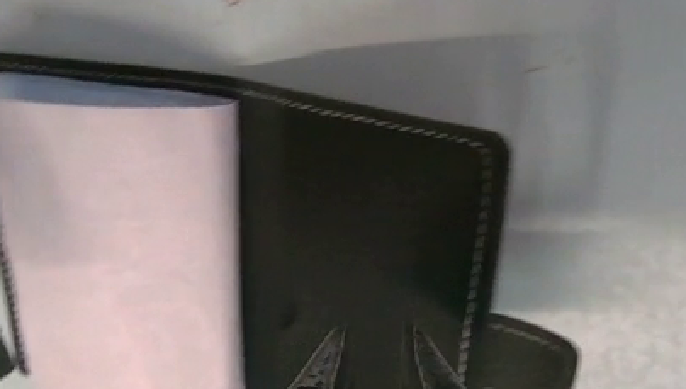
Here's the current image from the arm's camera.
distance camera the surface at (260, 313)
Give it in cm. Round it. about 20 cm
Between the surface at (128, 323) and the surface at (552, 163), which is at greater depth? the surface at (128, 323)
Check whether the distance from the camera to the surface at (123, 248) exceeds 10 cm. yes
distance from camera to the surface at (19, 272)? Give it in cm. Round it. about 20 cm
Quick one: depth of the surface at (155, 177)? Give it in cm. Round it. about 18 cm
Find the distance between the surface at (367, 269) and the camera. Give it in cm. Round it. about 18 cm
Not the pixel distance, the real one: how far is the surface at (155, 177) from the surface at (260, 313)? Give it in cm. Round it. about 5 cm
